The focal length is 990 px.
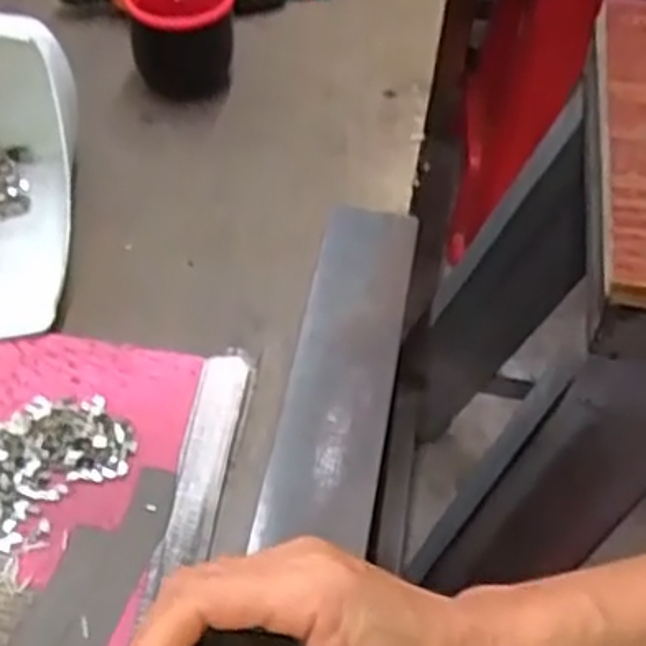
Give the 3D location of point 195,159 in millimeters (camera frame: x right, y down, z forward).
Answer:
(-75, -96, 583)

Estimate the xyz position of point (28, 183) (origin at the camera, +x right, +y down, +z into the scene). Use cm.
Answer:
(-16.3, -7.7, 54.4)

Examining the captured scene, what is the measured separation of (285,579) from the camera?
33.6 cm

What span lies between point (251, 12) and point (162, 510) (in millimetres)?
389

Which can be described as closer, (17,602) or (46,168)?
(17,602)

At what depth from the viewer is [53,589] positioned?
394 millimetres

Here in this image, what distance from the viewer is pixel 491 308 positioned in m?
1.028

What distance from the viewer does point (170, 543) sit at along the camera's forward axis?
411 millimetres

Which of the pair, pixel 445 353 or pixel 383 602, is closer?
pixel 383 602

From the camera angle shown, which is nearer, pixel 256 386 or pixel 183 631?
pixel 183 631

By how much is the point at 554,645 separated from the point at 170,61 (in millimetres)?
415

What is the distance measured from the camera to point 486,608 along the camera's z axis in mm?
368

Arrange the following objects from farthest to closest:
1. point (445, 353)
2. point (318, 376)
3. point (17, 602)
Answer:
point (445, 353) → point (318, 376) → point (17, 602)

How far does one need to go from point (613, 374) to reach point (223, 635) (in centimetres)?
36.8

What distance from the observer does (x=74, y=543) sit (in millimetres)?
406

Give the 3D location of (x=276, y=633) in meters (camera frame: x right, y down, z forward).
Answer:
(-0.016, 0.106, 0.337)

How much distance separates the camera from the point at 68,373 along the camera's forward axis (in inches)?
18.25

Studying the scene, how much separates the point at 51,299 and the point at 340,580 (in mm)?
224

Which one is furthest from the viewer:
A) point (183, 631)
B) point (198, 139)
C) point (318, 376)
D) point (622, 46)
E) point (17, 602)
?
point (622, 46)

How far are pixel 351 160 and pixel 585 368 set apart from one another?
0.197 meters

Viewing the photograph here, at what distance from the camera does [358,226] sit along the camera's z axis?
1.749 ft

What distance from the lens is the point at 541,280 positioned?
0.987 m

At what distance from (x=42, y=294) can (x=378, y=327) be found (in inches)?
6.57
